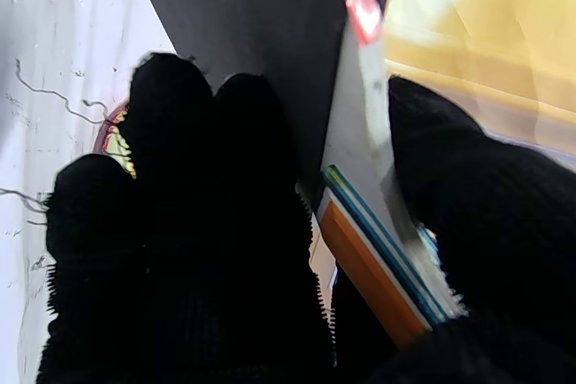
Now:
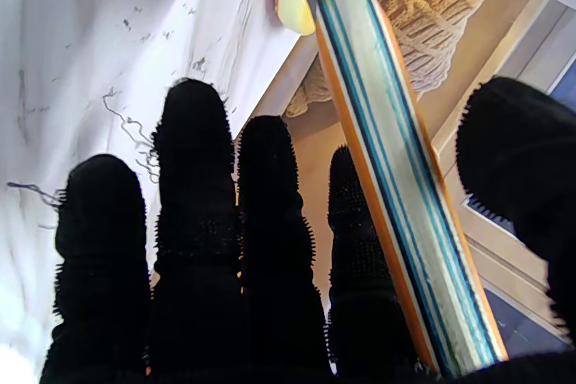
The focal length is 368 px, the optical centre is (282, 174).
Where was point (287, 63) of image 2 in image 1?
hidden
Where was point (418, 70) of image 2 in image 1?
hidden
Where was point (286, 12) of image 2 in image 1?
hidden
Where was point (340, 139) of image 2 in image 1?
hidden
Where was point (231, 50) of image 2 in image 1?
hidden
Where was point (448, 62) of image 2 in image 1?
hidden
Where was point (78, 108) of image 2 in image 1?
out of view
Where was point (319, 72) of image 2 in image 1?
hidden
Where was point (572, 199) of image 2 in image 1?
on the gripper
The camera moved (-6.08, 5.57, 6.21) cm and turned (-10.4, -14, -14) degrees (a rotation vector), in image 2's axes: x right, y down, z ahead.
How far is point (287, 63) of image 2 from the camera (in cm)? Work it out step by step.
In image 1: hidden, so can't triangulate
Depth ≈ 49.6 cm
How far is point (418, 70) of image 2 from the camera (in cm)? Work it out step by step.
In image 1: hidden, so can't triangulate
Depth ≈ 46.8 cm
